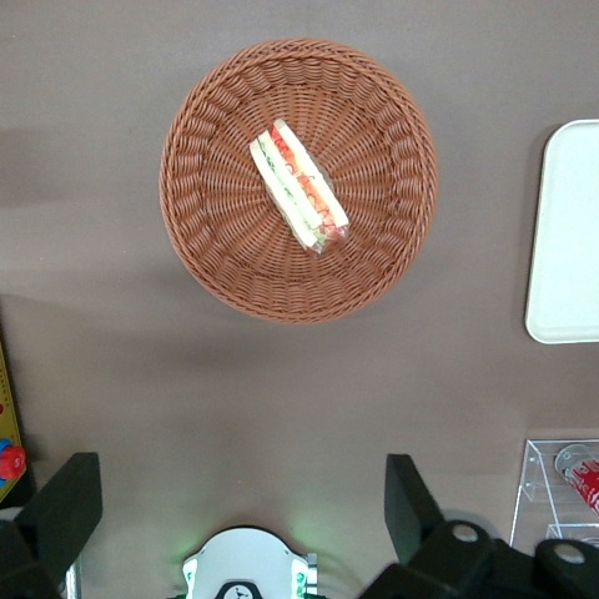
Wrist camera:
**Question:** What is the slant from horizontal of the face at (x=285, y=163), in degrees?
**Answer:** 42 degrees

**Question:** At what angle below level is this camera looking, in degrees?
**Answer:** 73 degrees

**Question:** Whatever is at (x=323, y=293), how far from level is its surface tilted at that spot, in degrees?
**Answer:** 52 degrees

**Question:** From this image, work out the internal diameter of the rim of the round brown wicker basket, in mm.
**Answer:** 275 millimeters

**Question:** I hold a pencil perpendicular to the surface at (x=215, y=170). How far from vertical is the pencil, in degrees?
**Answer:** 1 degree

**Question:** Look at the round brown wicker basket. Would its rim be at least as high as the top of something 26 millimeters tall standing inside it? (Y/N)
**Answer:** Y

